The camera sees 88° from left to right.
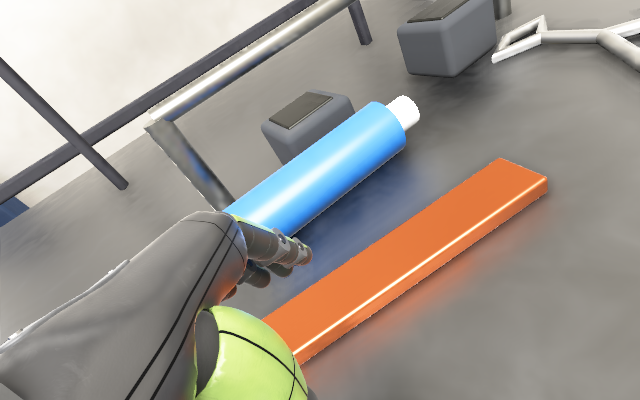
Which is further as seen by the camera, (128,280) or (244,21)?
(244,21)

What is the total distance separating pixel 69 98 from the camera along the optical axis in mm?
2786

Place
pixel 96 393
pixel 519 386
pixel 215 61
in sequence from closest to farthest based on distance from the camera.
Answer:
pixel 96 393, pixel 519 386, pixel 215 61

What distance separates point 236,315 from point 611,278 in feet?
0.777

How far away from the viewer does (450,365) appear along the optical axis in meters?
0.211

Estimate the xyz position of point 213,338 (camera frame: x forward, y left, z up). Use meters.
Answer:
(0.089, 0.029, -0.037)

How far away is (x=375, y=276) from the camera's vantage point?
0.264m

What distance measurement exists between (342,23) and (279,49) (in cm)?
74.7

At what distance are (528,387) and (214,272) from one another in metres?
0.191

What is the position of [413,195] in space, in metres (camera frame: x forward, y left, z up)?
(0.339, -0.096, 0.005)

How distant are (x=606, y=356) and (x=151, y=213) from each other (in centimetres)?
62.2

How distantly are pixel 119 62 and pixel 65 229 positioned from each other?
2737mm

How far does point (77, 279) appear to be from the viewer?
1.734ft

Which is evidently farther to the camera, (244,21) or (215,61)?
(244,21)

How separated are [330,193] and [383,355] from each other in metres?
0.170

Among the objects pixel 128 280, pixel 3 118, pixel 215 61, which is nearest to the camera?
pixel 128 280

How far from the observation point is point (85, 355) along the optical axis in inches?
2.51

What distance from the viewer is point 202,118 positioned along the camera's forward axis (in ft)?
3.032

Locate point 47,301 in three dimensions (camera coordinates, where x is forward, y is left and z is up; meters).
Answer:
(0.518, 0.428, -0.159)

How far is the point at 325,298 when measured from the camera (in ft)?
0.883

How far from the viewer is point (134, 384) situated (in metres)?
0.066

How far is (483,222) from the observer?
259mm

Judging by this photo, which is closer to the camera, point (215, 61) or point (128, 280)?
point (128, 280)
